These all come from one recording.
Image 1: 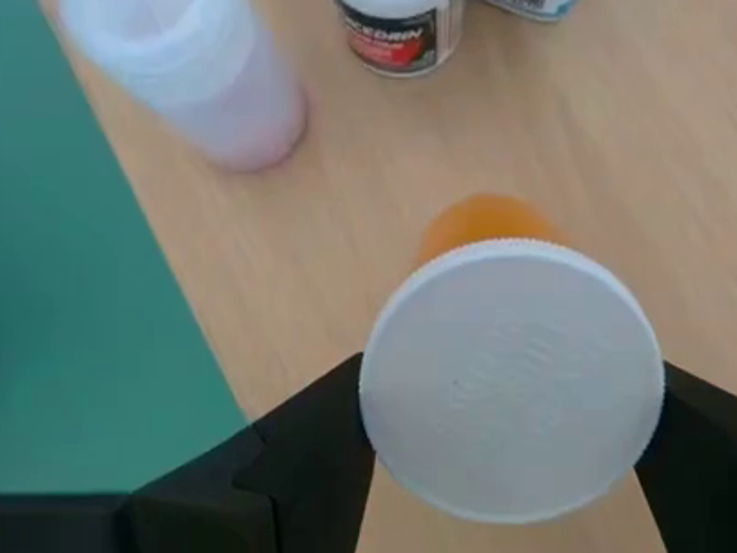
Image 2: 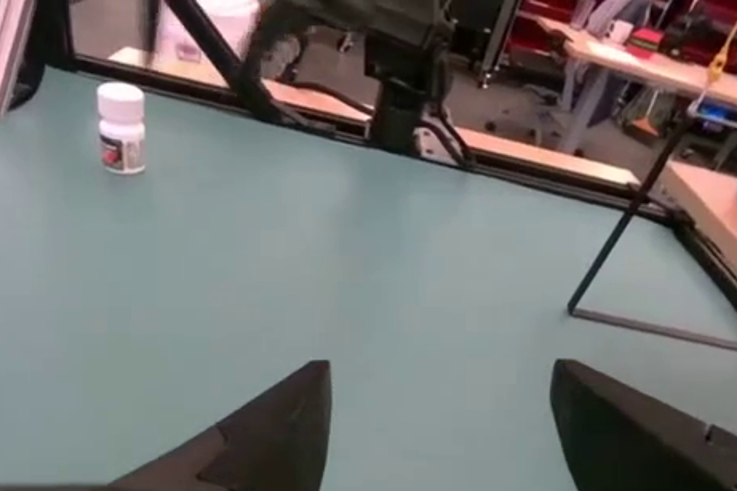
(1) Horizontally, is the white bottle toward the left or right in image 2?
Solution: left
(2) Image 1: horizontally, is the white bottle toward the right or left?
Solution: left
